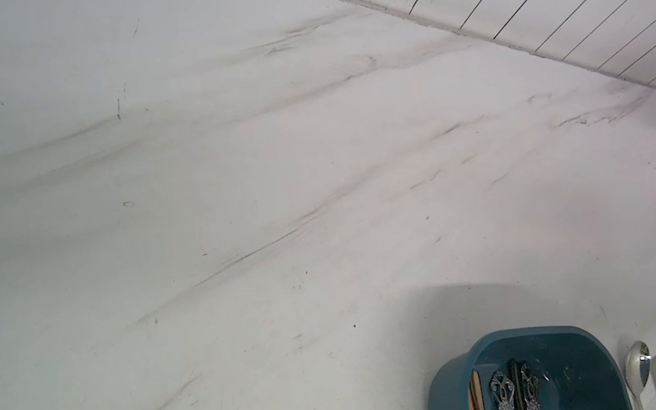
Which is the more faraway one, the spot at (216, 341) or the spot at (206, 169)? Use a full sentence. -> Measured from the camera, the farther of the spot at (216, 341) and the spot at (206, 169) is the spot at (206, 169).
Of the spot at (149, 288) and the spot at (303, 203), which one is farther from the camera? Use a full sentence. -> Of the spot at (303, 203) and the spot at (149, 288), the one farther from the camera is the spot at (303, 203).
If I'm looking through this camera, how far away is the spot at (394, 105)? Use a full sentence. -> The distance between the lens and the spot at (394, 105) is 431 millimetres.
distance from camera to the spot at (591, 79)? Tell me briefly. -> The spot at (591, 79) sits 604 millimetres from the camera.
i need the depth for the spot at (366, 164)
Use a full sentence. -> The range from the camera to the spot at (366, 164) is 387 millimetres.
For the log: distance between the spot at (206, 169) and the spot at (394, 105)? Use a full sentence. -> The spot at (394, 105) lies at a distance from the spot at (206, 169) of about 199 millimetres.
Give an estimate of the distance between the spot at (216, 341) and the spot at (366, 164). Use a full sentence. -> The Euclidean distance from the spot at (216, 341) to the spot at (366, 164) measures 194 millimetres.
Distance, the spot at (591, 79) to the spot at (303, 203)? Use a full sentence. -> Between the spot at (591, 79) and the spot at (303, 203), the distance is 502 millimetres.
